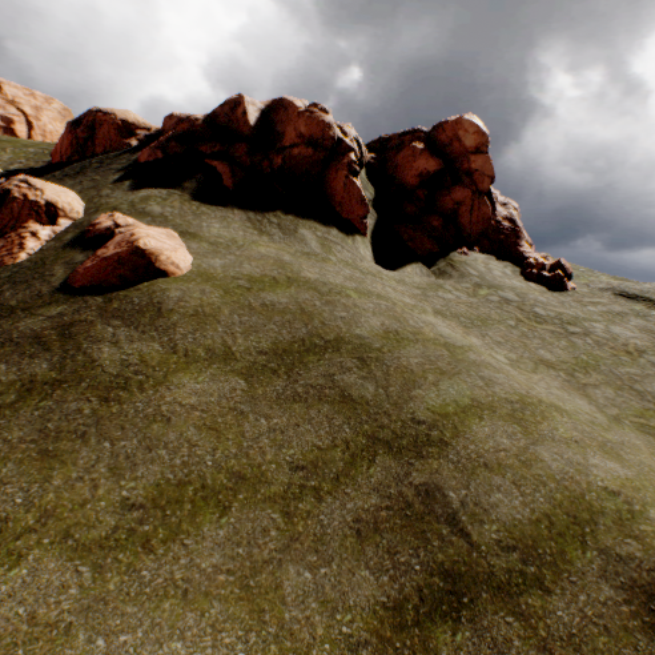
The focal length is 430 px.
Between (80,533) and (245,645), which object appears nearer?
(245,645)

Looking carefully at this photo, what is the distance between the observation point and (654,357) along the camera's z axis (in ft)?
57.3

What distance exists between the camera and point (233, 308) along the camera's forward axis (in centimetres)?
1230

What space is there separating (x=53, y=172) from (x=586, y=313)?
2999cm

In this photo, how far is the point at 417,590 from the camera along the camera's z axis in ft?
22.4

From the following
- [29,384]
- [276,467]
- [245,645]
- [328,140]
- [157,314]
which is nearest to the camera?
[245,645]

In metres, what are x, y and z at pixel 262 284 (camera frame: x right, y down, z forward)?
(-1.98, -1.34, 13.80)

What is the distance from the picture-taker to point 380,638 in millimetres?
6317

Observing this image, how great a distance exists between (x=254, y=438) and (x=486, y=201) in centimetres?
2355

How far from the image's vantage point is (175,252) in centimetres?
1359

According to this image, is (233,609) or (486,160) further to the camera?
(486,160)

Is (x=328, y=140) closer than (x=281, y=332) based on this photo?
No

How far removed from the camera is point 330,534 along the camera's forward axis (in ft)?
25.2

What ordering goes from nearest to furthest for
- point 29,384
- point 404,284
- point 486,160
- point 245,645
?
1. point 245,645
2. point 29,384
3. point 404,284
4. point 486,160

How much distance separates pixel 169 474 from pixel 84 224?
1158 centimetres

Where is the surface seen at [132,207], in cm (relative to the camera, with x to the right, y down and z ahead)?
(-729, -451, 1710)

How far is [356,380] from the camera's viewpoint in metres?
10.9

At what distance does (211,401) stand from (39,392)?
3368 mm

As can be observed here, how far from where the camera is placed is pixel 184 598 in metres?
6.56

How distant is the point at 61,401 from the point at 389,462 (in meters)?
6.85

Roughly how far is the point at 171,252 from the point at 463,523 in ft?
35.8

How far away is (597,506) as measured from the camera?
26.6ft

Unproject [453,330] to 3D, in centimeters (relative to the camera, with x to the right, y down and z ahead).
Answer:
(476, 14, 1562)
